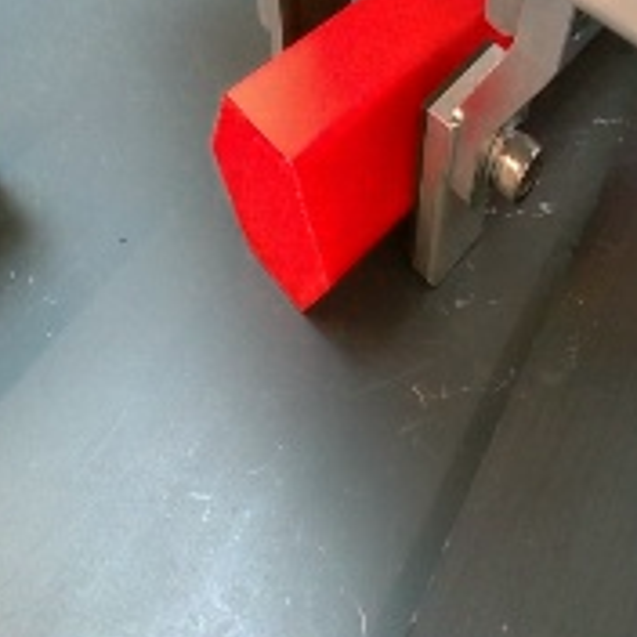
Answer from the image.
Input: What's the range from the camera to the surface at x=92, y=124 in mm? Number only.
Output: 163
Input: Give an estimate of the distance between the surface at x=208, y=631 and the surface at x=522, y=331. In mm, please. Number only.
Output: 83
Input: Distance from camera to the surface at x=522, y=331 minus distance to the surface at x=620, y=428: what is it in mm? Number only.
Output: 42
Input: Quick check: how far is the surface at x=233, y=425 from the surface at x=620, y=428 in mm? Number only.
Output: 75
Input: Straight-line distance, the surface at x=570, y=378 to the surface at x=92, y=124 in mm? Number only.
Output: 137
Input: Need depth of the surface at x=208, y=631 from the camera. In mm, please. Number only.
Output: 106
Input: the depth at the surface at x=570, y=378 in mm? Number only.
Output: 102
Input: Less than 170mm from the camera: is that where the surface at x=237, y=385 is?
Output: Yes.
